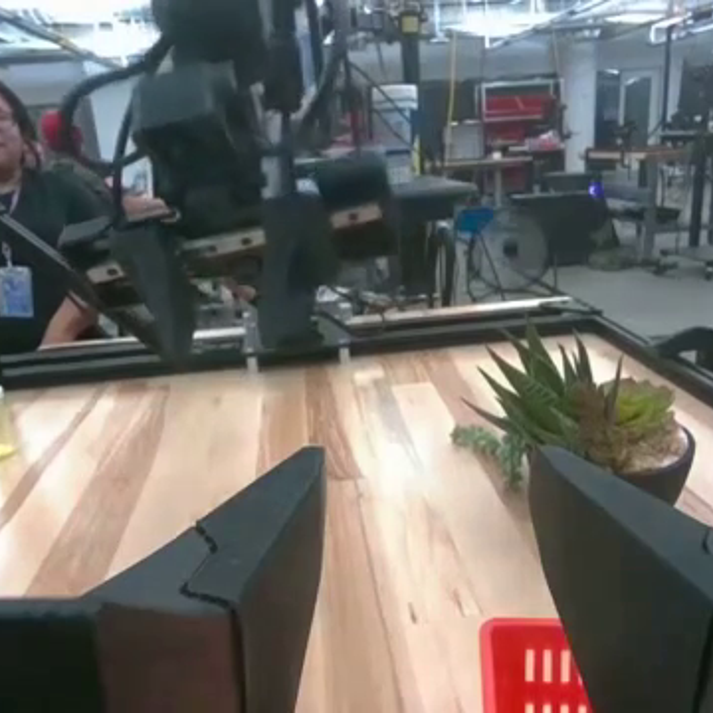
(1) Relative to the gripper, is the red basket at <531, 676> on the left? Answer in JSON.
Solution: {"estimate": false}
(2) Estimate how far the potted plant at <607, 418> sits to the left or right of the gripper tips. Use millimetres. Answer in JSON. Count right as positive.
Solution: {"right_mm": 128}
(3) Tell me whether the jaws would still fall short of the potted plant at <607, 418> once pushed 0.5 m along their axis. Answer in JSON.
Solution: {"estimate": false}
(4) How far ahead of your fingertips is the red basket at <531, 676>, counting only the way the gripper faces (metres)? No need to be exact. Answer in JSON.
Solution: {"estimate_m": 0.10}
